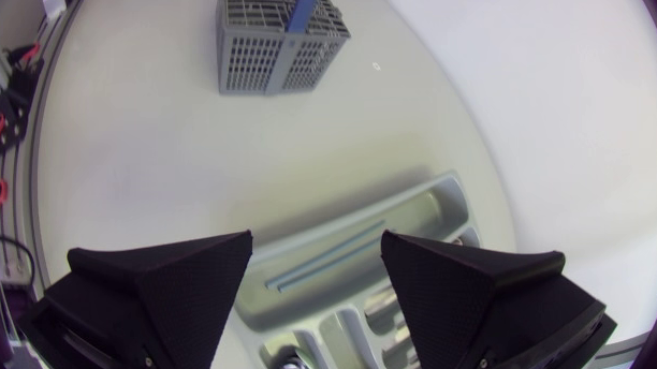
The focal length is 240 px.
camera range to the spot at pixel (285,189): 288 mm
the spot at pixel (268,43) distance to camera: 219 mm
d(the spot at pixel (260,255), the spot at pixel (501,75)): 641 mm
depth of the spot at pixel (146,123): 235 mm
